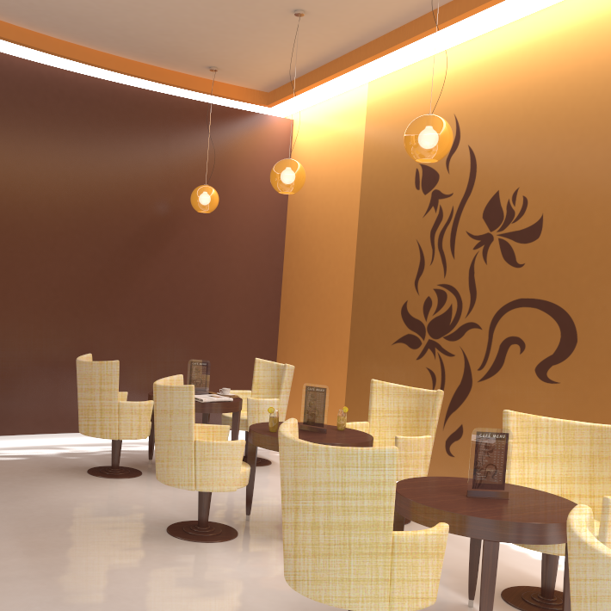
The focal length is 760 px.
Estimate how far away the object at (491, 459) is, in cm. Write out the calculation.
Endpoints: (492, 429), (487, 498)
Actual span ~ 32.9 cm
Span in pixels = sqrt((492 - 487)**2 + (498 - 429)**2) = 69 px
Distance from the camera = focal length * actual span / span in pixels = 760 * 32.9 / 69 = 362.4 cm
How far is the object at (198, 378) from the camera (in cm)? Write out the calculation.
Endpoints: (198, 359), (198, 393)
Actual span ~ 31.5 cm
Span in pixels = 393 - 359 = 34 px
Distance from the camera = focal length * actual span / span in pixels = 760 * 31.5 / 34 = 704.1 cm
